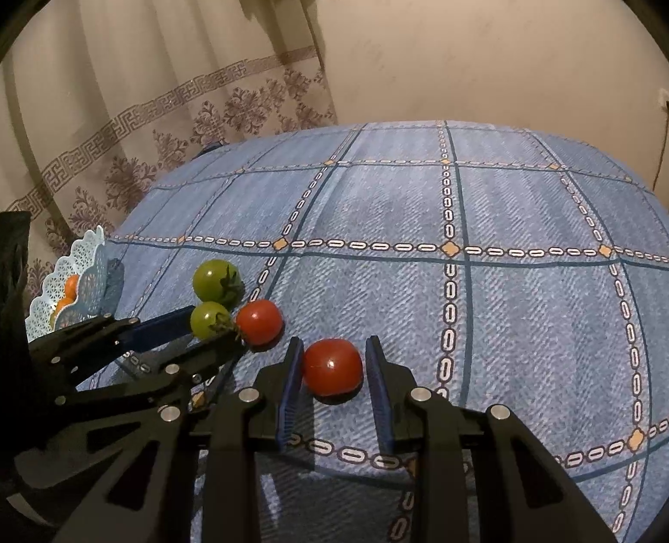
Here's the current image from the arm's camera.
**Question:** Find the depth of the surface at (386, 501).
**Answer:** 3.2 in

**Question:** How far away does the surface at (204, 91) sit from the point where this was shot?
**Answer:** 18.2 in

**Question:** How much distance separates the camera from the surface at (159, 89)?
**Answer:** 15.2 in

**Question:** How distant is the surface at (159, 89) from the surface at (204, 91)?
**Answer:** 4.5 in

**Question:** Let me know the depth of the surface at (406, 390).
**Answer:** 3.2 in

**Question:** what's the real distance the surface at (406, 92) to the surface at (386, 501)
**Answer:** 41.7 in

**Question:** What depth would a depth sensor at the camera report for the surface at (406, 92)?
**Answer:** 31.0 in

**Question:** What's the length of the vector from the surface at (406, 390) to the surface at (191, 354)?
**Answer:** 4.0 in

